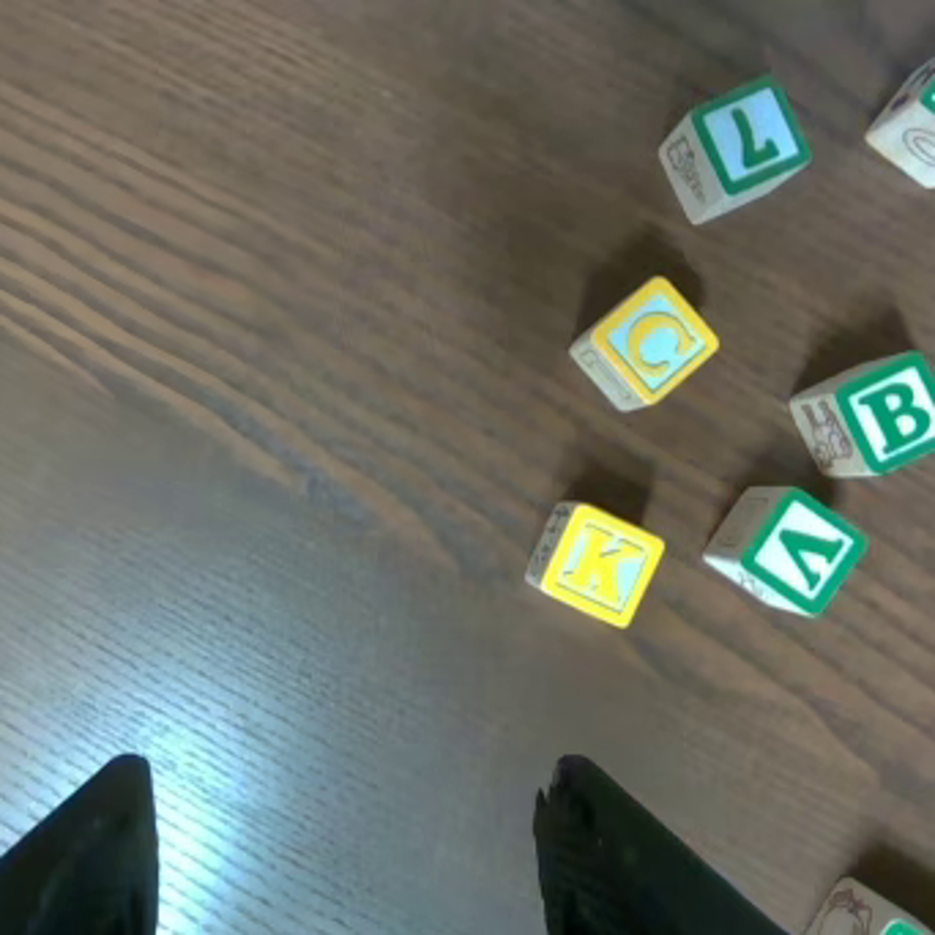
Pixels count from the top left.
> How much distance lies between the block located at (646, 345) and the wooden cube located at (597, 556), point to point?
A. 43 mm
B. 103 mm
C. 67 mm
C
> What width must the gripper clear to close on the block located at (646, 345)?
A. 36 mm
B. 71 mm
A
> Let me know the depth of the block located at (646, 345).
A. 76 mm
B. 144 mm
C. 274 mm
C
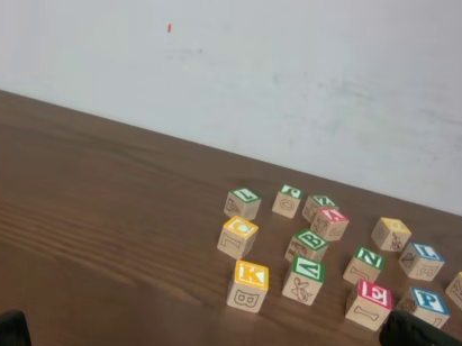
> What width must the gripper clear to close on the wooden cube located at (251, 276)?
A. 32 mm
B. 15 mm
A
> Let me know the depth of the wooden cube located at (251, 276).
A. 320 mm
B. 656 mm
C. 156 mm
A
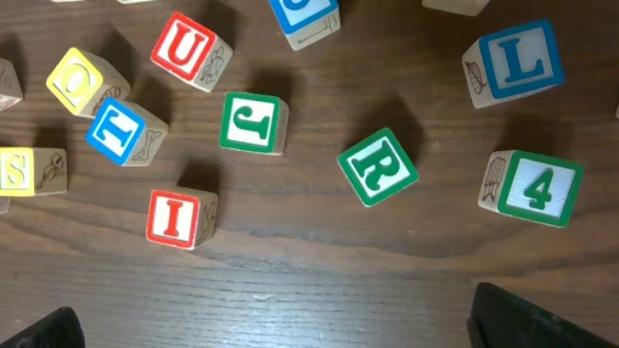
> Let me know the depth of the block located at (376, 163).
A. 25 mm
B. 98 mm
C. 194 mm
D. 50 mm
C
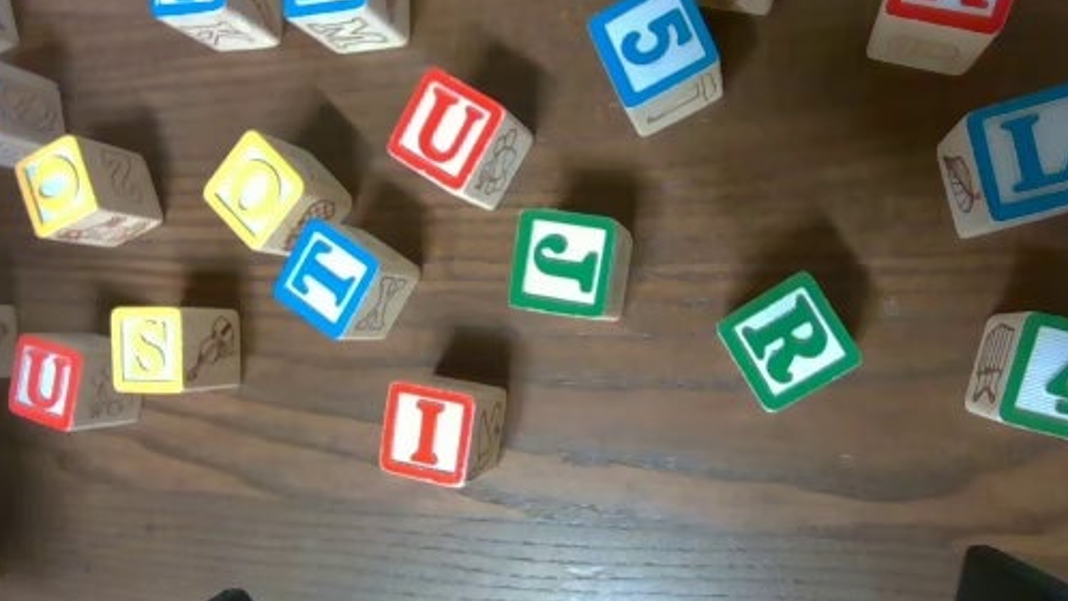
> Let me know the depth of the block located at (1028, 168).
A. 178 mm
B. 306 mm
A
